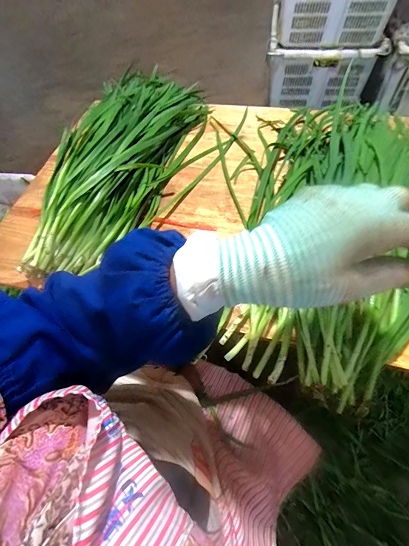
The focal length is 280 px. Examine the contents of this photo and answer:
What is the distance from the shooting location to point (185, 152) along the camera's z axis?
0.484 metres

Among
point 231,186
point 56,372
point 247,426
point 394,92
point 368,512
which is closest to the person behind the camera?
point 56,372

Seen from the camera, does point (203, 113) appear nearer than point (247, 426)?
No

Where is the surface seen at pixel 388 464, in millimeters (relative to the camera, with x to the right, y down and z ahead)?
(512, 531, 768)

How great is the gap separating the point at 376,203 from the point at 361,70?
145.8cm

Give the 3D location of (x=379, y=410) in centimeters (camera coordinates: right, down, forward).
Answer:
(51.8, 40.5, 81.4)

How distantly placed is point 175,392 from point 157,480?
6.81 inches

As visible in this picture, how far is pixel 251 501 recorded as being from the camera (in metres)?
0.357

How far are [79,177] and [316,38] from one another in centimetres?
129.7

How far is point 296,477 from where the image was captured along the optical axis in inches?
15.29

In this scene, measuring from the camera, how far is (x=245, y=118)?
1.720 ft

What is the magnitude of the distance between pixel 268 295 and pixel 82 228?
0.945ft

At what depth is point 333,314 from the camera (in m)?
0.275

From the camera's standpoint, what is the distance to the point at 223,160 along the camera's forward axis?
47.0cm

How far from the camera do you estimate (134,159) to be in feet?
1.365

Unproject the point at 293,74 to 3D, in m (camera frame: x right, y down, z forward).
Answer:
(0.409, -0.910, 1.265)

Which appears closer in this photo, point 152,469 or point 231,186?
point 152,469

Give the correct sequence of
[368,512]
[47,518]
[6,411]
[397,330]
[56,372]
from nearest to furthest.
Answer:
[47,518] < [6,411] < [56,372] < [397,330] < [368,512]

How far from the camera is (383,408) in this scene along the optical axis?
2.663 ft

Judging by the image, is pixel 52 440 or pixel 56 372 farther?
pixel 56 372

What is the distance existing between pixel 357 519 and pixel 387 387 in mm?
347

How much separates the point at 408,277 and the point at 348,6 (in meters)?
1.391

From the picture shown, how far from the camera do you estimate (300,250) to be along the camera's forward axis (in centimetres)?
16.4
